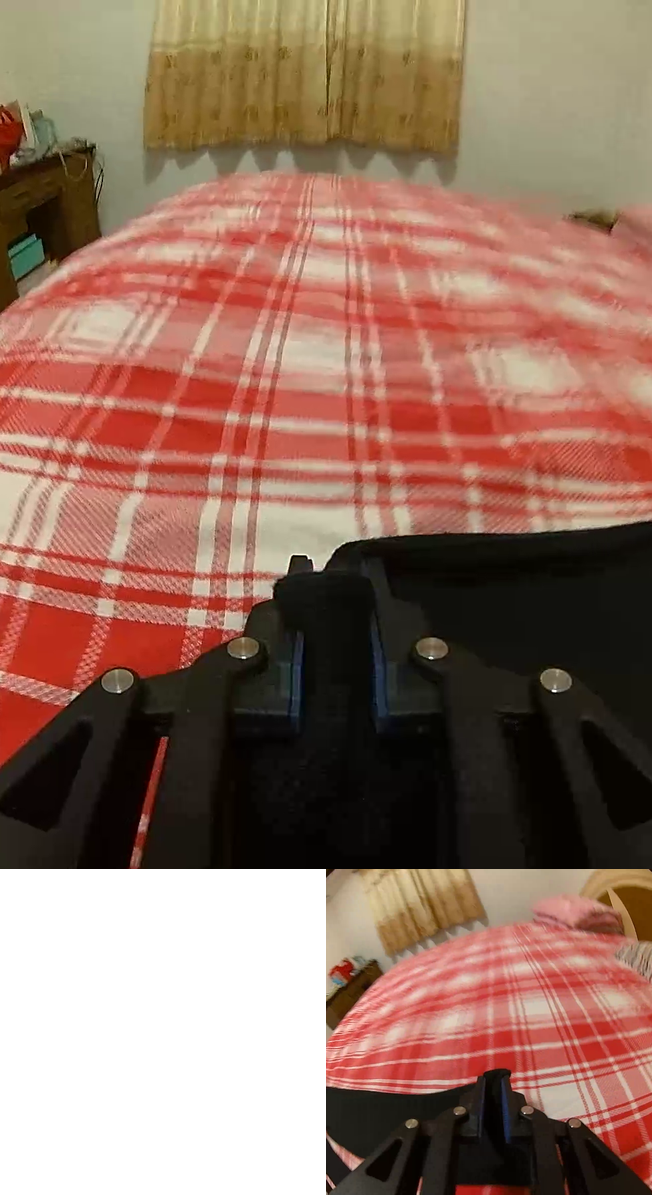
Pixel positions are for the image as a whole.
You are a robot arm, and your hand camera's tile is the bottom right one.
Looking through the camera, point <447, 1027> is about 0.306 metres away.
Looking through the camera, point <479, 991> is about 0.369 metres away.
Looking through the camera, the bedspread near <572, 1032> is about 0.194 metres away.
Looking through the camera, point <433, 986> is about 0.474 metres away.
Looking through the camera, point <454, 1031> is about 0.291 metres away.
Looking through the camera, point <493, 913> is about 1.671 metres away.
